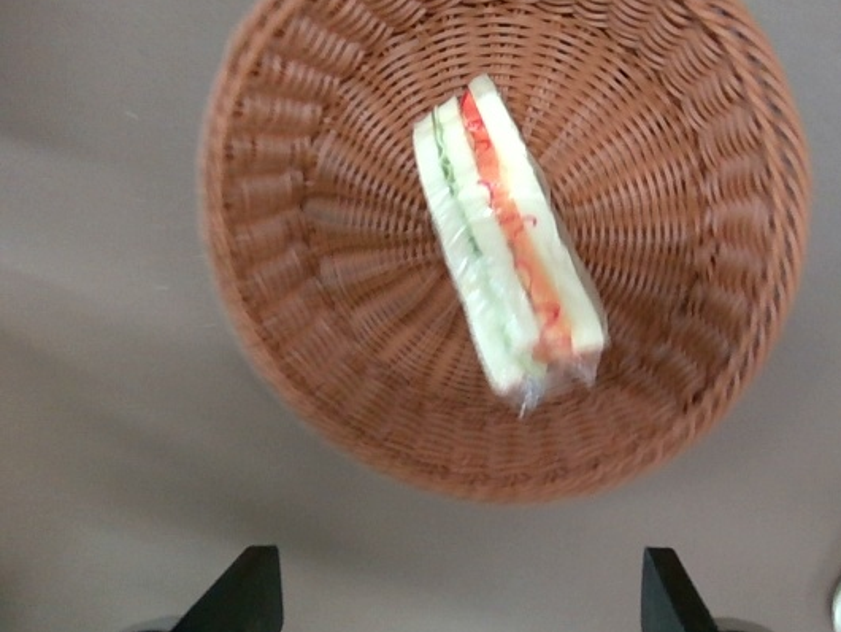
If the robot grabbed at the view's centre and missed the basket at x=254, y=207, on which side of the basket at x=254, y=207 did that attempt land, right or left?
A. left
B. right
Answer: B
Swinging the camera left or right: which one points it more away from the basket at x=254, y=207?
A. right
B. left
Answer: A
